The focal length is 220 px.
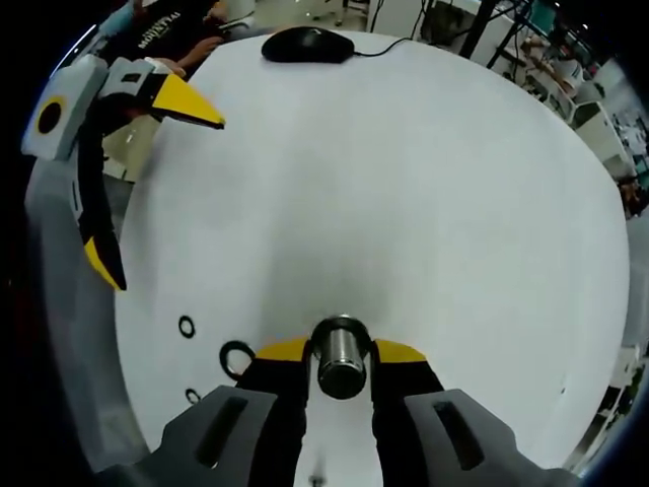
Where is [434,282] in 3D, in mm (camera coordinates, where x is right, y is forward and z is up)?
(72, 138, -24)

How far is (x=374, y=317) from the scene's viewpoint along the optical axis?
5.34 inches

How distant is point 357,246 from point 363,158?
67 mm

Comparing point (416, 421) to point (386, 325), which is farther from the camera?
point (386, 325)

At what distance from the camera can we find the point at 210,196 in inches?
5.93

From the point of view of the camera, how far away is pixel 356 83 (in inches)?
6.51

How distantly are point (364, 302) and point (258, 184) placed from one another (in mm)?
115

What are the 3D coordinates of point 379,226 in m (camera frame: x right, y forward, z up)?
(0.032, 0.144, 0.015)

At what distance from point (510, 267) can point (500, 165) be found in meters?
0.098

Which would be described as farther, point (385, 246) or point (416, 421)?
point (385, 246)

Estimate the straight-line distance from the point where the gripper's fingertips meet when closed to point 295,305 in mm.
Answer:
39

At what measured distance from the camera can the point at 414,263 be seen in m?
0.140

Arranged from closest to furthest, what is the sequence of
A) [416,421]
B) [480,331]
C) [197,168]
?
[416,421], [480,331], [197,168]

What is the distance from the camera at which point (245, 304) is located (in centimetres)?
13.8

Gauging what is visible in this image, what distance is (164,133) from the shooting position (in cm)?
16.6

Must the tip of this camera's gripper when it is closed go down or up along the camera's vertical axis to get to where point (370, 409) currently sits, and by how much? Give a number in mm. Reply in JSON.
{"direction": "down", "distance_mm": 58}

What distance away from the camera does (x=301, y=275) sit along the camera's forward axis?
5.53 inches

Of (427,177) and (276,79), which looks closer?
(427,177)

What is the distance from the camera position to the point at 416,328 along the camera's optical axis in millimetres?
133

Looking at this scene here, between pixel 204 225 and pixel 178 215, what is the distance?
0.108 feet

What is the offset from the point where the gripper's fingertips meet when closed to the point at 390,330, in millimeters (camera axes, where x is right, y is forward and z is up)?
(35, 8, 7)

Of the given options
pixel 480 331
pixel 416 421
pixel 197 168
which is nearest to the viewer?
pixel 416 421

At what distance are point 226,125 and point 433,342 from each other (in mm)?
254

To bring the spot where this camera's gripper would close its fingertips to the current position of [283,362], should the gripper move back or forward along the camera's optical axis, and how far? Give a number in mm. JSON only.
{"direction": "back", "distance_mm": 48}

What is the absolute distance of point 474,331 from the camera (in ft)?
0.430

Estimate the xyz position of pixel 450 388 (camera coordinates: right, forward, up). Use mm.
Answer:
(94, 125, -111)

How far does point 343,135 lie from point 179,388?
0.868 feet
